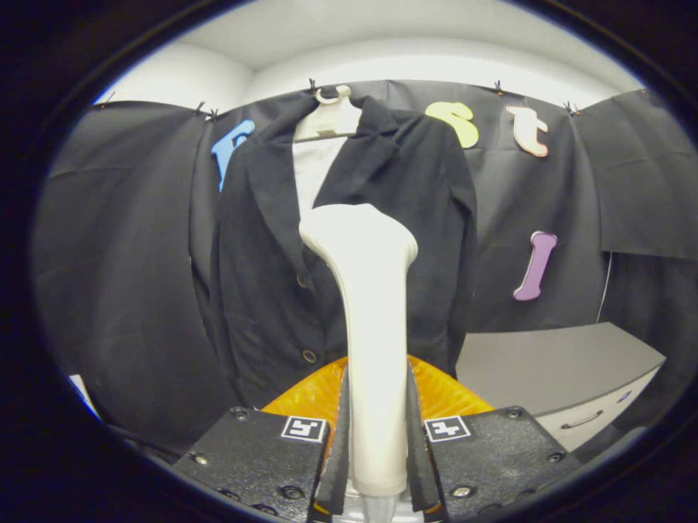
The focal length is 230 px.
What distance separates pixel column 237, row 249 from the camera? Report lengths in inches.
Around 13.3 in

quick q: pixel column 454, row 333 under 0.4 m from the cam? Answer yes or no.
Yes

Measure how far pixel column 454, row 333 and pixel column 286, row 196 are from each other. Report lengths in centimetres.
Around 33.1 cm

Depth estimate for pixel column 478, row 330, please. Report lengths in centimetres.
Around 74.2 cm

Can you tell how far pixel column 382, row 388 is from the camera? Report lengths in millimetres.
Around 100 mm

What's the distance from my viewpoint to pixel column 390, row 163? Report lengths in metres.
Around 0.290 m

